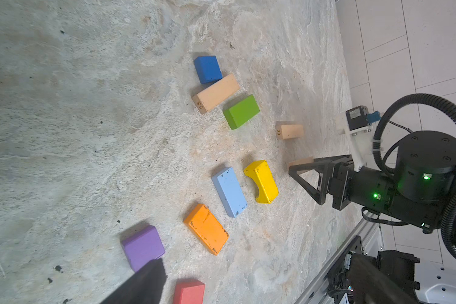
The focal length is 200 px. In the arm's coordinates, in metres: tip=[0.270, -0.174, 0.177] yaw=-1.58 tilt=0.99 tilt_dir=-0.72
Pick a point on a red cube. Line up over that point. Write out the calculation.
Red cube: pixel (189, 290)
Going straight down, the gripper lands at: (143, 235)
Offset right in the picture ≈ 0.056 m
Offset up in the picture ≈ -0.061 m
Picture right, in the arm's axes = (cos(yaw), sin(yaw)) = (cos(-1.58), sin(-1.58)) = (-0.009, -1.000)
Picture up, in the arm's axes = (-sin(yaw), cos(yaw)) = (1.000, -0.009)
Move = offset right · picture right + offset up · picture up = 0.056 · (-0.009, -1.000) + (-0.061) · (1.000, -0.009) = (-0.062, -0.055) m
New position = tip + move = (0.270, -0.174) + (-0.062, -0.055) = (0.208, -0.229) m
Length of the move = √((-0.062)² + (-0.055)²) = 0.083 m
Already lined up (within 0.02 m)? 0.083 ≥ 0.02, so no
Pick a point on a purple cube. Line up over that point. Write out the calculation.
Purple cube: pixel (143, 246)
Going straight down, the gripper lands at: (143, 235)
Offset right in the picture ≈ 0.000 m
Offset up in the picture ≈ -0.010 m
Picture right, in the arm's axes = (cos(yaw), sin(yaw)) = (cos(-1.58), sin(-1.58)) = (-0.009, -1.000)
Picture up, in the arm's axes = (-sin(yaw), cos(yaw)) = (1.000, -0.009)
Move = offset right · picture right + offset up · picture up = 0.000 · (-0.009, -1.000) + (-0.010) · (1.000, -0.009) = (-0.010, 0.000) m
New position = tip + move = (0.270, -0.174) + (-0.010, 0.000) = (0.260, -0.174) m
Length of the move = √((-0.010)² + 0.000²) = 0.010 m
Already lined up (within 0.02 m)? 0.010 < 0.02, so yes
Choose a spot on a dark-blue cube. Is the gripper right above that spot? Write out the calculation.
Dark-blue cube: pixel (205, 63)
Going straight down, the gripper lands at: (143, 235)
Offset right in the picture ≈ 0.052 m
Offset up in the picture ≈ 0.199 m
Picture right, in the arm's axes = (cos(yaw), sin(yaw)) = (cos(-1.58), sin(-1.58)) = (-0.009, -1.000)
Picture up, in the arm's axes = (-sin(yaw), cos(yaw)) = (1.000, -0.009)
Move = offset right · picture right + offset up · picture up = 0.052 · (-0.009, -1.000) + 0.199 · (1.000, -0.009) = (0.199, -0.054) m
New position = tip + move = (0.270, -0.174) + (0.199, -0.054) = (0.469, -0.228) m
Length of the move = √(0.199² + (-0.054)²) = 0.206 m
Lined up (within 0.02 m)? 0.206 ≥ 0.02, so no
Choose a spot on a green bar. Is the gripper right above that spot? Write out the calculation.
Green bar: pixel (244, 110)
Going straight down, the gripper lands at: (143, 235)
Offset right in the picture ≈ 0.125 m
Offset up in the picture ≈ 0.158 m
Picture right, in the arm's axes = (cos(yaw), sin(yaw)) = (cos(-1.58), sin(-1.58)) = (-0.009, -1.000)
Picture up, in the arm's axes = (-sin(yaw), cos(yaw)) = (1.000, -0.009)
Move = offset right · picture right + offset up · picture up = 0.125 · (-0.009, -1.000) + 0.158 · (1.000, -0.009) = (0.157, -0.126) m
New position = tip + move = (0.270, -0.174) + (0.157, -0.126) = (0.427, -0.300) m
Length of the move = √(0.157² + (-0.126)²) = 0.201 m
Lined up (within 0.02 m)? 0.201 ≥ 0.02, so no
